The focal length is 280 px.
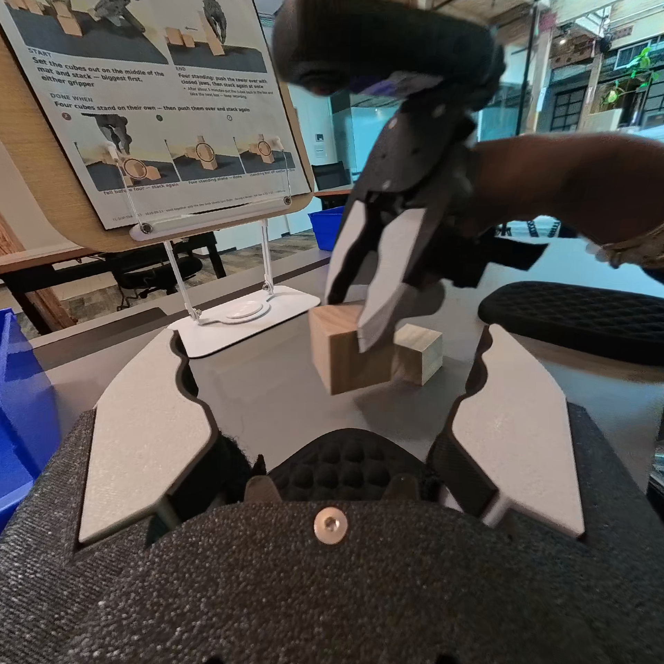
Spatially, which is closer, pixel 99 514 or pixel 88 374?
pixel 99 514

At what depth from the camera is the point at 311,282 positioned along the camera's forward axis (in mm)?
573

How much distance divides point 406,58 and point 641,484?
25.9 cm

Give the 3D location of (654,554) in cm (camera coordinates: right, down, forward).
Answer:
(5.6, 3.9, 4.9)

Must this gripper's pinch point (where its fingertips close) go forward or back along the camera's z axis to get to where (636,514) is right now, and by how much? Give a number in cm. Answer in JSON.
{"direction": "back", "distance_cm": 9.0}

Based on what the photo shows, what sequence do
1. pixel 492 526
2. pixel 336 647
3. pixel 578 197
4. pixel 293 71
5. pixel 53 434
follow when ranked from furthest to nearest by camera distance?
pixel 53 434 > pixel 578 197 > pixel 293 71 > pixel 492 526 > pixel 336 647

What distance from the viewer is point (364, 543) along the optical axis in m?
0.047

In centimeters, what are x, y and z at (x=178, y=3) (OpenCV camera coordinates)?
(-18.0, -38.7, 32.8)

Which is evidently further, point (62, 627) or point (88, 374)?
point (88, 374)

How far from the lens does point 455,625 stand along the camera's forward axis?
3.9 centimetres

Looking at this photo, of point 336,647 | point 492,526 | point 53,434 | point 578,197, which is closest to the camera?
point 336,647

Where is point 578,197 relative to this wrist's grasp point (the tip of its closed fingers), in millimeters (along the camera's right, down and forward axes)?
(155, -76, 31)

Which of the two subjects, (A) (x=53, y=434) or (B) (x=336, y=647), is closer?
(B) (x=336, y=647)

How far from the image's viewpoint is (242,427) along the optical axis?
24.6cm

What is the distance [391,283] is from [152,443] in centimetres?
13.4

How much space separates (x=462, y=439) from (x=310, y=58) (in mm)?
154

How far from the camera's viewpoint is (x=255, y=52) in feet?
1.261

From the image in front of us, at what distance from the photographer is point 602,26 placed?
15.420 ft

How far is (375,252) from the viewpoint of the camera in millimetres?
221

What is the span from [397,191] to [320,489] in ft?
0.602

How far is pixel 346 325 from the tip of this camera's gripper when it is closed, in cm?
4.9

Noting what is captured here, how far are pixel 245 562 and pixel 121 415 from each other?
0.182 feet

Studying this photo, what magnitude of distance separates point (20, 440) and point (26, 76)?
13.36 inches

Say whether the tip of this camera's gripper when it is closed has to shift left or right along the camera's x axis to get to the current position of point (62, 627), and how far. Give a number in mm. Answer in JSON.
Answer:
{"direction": "left", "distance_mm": 41}

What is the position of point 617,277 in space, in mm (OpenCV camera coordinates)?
(404, -78, 394)

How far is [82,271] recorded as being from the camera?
152.6cm

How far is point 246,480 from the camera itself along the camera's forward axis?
198 mm
